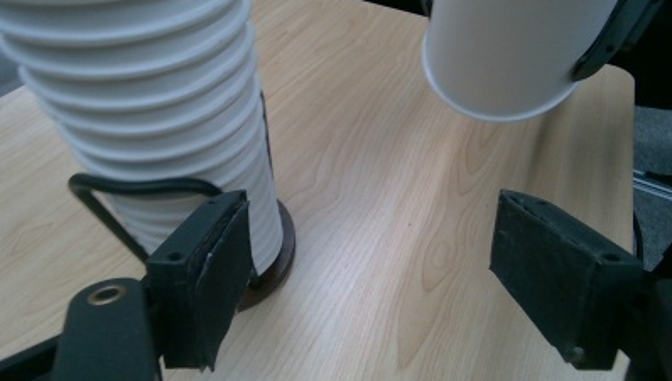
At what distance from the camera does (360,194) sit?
31.0cm

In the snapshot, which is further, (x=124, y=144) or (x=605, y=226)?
(x=605, y=226)

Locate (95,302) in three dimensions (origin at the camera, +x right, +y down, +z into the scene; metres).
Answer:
(-0.041, 0.019, 0.062)

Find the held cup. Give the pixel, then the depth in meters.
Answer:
(517, 48), 0.148 meters

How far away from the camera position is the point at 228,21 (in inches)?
5.12

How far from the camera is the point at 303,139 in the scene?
1.144ft

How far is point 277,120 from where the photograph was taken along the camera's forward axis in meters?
0.364

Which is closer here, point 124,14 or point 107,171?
point 124,14

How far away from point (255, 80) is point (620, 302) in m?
0.150

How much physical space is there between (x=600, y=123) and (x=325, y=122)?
0.285 metres

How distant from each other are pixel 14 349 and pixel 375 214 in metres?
0.255

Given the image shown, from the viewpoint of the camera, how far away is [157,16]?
0.359 ft

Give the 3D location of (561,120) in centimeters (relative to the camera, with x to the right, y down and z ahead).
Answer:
(23.5, -7.3, 38.2)

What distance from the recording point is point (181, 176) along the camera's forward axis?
152 millimetres

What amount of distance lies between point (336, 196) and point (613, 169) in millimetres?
260

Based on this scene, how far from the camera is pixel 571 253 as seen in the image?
0.236ft

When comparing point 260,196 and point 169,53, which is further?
point 260,196

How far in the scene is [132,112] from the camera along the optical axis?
4.92 inches
